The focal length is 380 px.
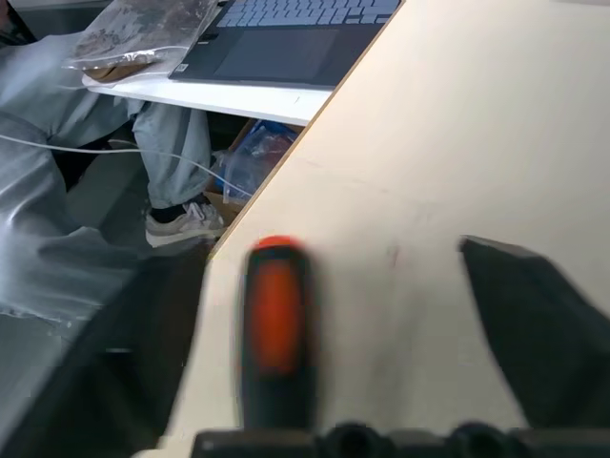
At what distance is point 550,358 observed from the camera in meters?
0.065

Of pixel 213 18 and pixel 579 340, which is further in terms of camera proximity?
pixel 213 18

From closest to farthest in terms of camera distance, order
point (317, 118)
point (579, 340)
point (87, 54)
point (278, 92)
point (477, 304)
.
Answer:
point (579, 340), point (477, 304), point (317, 118), point (278, 92), point (87, 54)

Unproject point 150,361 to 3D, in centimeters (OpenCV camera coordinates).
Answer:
(-2.8, 2.4, 6.8)

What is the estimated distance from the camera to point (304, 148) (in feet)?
0.573

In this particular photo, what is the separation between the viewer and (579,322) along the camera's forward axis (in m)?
0.062

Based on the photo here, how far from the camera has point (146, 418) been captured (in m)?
0.069

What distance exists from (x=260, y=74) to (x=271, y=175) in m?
0.261

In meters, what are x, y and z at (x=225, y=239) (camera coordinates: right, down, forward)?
(-0.033, 0.004, 0.156)

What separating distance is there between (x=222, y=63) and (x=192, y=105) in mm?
59

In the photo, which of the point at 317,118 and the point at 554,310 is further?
the point at 317,118

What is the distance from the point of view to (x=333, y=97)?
189mm

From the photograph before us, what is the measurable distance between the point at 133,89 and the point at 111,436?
521 millimetres

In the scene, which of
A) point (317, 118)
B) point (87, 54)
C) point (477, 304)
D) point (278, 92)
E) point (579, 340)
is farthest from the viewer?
point (87, 54)

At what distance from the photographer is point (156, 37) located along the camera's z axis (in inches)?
19.37

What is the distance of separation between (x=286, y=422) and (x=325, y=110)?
0.459 ft

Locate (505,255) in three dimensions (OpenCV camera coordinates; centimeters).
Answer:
(4.4, 0.5, 8.3)

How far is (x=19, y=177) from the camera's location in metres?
0.659

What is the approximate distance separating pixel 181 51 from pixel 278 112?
0.204m

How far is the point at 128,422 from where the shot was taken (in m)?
0.067

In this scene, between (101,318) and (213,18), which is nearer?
(101,318)

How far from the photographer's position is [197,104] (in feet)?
1.403
